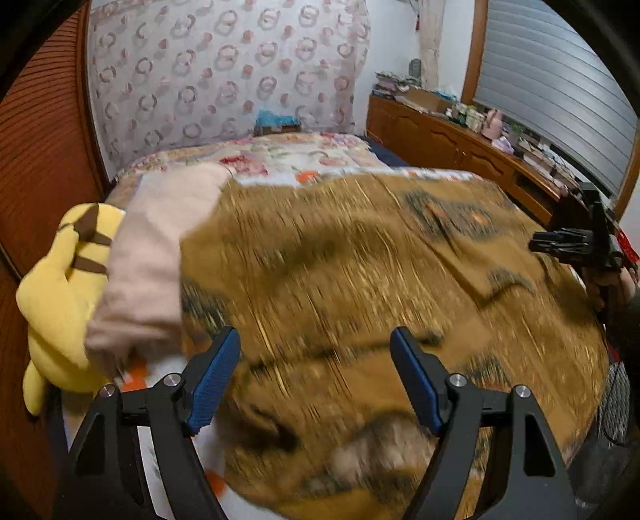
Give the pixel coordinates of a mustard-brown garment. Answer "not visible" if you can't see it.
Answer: column 360, row 272
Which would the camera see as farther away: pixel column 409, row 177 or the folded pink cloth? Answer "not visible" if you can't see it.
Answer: Pixel column 409, row 177.
